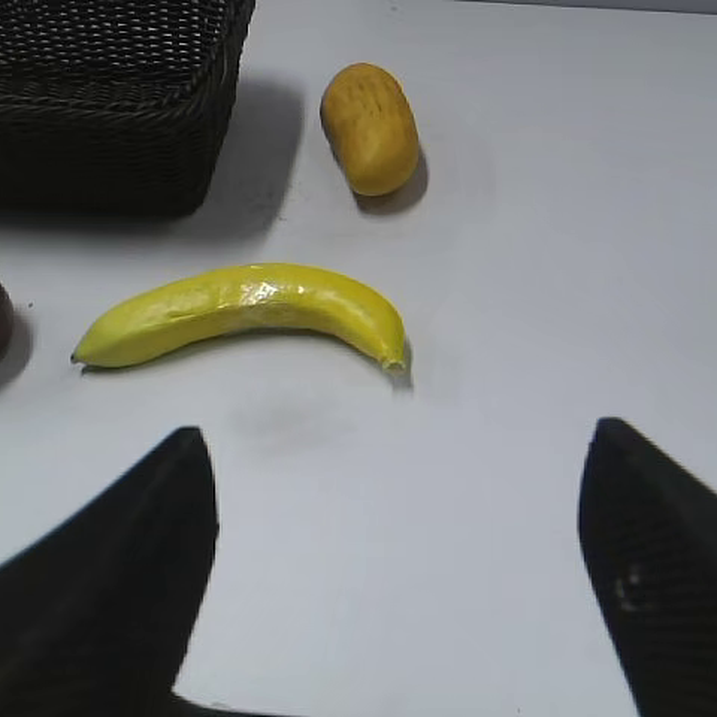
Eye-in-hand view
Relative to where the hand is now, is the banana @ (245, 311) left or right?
Left.
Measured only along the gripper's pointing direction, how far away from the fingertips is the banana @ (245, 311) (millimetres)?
Approx. 292 mm.
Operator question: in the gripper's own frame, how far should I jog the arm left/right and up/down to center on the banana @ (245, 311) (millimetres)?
Left: 85 mm / down: 91 mm.
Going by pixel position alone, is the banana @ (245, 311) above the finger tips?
Yes.
